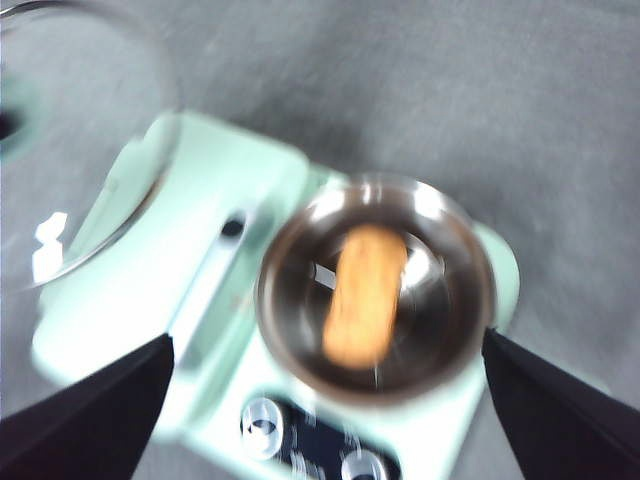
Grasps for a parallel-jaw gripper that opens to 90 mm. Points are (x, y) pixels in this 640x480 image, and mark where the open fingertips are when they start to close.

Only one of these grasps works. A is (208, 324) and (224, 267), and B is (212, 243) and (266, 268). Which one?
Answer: B

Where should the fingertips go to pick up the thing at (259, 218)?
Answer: [[188, 275], [223, 360]]

